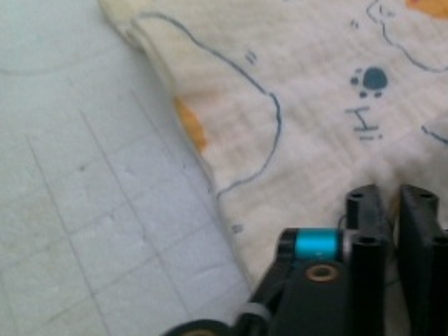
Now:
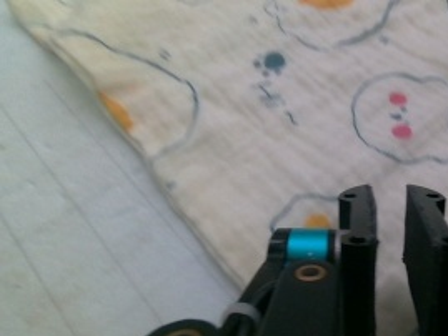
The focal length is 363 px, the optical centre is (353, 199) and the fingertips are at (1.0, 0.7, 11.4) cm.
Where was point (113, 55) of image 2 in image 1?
[197, 51]
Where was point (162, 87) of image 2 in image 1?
[243, 99]
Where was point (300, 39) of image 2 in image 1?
[408, 54]
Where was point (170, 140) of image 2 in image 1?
[244, 170]
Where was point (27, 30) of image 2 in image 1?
[116, 29]
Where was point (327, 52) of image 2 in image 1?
[437, 75]
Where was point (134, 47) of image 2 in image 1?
[220, 43]
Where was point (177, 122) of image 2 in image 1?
[255, 147]
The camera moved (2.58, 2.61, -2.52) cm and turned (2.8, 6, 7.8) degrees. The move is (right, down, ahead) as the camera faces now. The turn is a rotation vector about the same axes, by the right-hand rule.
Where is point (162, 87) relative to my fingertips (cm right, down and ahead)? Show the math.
Same point in image 1: (243, 99)
Lens distortion: small
Corrected for the turn = (243, 99) rotated by (-2.8, -6, -7.8) degrees = (190, 133)
Parallax in y = 133 - 87 = 46 px
Pixels from centre = 133 - 199 = -66 px
Depth = (focal length · move down - pixels from centre · move ahead) / parallax = (363 · 2.61 - (-66) · (-2.52)) / 46 = (947.43 - 166.32) / 46 = 781.11 / 46 = 17.0 cm
Right of the camera = (x - centre x) · depth / focal length = (162 - 353) · 17.0 / 363 = -8.9 cm
Down from the camera = (y - centre y) · depth / focal length = (87 - 199) · 17.0 / 363 = -5.2 cm
From the fingertips = (right, down, depth) - fingertips = (-8.9, -5.2, 17.0) - (1.0, 0.7, 11.4) = (-9.9, -5.9, 5.6) cm
Would closing now pinch that exact spot? no
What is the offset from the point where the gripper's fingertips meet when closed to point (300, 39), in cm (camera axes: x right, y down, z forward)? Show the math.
Same point in image 1: (408, 54)
Lens distortion: small
Corrected for the turn = (408, 54) rotated by (-2.8, -6, -7.8) degrees = (351, 72)
Parallax in x = 351 - 300 = 51 px
Pixels from centre = 351 - 353 = -2 px
Depth = (focal length · move right - pixels from centre · move ahead) / parallax = (363 · 2.58 - (-2) · (-2.52)) / 51 = (936.54 - 5.04) / 51 = 931.5 / 51 = 18.3 cm
Right of the camera = (x - centre x) · depth / focal length = (300 - 353) · 18.3 / 363 = -2.7 cm
Down from the camera = (y - centre y) · depth / focal length = (39 - 199) · 18.3 / 363 = -8.1 cm
From the fingertips = (right, down, depth) - fingertips = (-2.7, -8.1, 18.3) - (1.0, 0.7, 11.4) = (-3.7, -8.8, 6.9) cm
Would closing now pinch that exact spot? no
